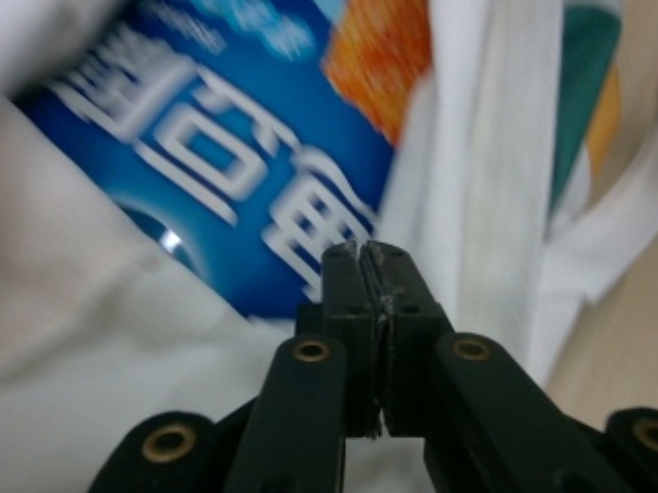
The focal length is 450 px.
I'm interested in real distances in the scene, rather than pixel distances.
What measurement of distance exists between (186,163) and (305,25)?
6.1 cm

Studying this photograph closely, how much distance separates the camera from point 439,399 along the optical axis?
0.071m

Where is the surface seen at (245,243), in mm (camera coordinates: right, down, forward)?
(-24, -1, 127)

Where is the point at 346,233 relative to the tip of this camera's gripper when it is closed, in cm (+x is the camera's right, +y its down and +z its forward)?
(0.1, 0.0, 3.0)

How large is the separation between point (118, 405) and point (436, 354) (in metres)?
0.081

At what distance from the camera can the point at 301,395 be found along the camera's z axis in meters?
0.061

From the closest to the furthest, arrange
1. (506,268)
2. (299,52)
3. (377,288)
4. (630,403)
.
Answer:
1. (377,288)
2. (506,268)
3. (299,52)
4. (630,403)

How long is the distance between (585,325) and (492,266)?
0.106 meters

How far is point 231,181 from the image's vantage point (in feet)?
0.424

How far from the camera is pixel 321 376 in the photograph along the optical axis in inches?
2.56

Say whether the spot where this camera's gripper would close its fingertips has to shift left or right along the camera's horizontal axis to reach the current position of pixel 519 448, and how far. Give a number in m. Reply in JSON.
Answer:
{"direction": "right", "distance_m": 0.017}

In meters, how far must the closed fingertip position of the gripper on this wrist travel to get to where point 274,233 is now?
0.030

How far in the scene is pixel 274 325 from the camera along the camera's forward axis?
0.113 metres

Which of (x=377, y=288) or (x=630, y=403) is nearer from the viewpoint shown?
(x=377, y=288)

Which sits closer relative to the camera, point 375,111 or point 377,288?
point 377,288

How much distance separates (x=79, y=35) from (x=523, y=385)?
0.157 meters

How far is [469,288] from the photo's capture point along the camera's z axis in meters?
0.123

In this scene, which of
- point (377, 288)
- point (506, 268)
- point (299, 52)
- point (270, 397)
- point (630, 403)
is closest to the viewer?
point (270, 397)

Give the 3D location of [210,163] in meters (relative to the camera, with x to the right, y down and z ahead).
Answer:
(-0.035, -0.024, 0.131)

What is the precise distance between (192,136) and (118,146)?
23 millimetres

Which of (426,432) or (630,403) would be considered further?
(630,403)

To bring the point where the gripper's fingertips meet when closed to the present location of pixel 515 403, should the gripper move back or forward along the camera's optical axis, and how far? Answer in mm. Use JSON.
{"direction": "back", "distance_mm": 49}

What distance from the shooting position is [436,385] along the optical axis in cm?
7.0

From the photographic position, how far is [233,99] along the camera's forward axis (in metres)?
0.136

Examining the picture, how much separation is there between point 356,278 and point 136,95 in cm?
9.5

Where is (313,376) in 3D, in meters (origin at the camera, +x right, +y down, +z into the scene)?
(-0.002, 0.019, 0.065)

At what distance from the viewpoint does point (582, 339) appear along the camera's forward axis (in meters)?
0.195
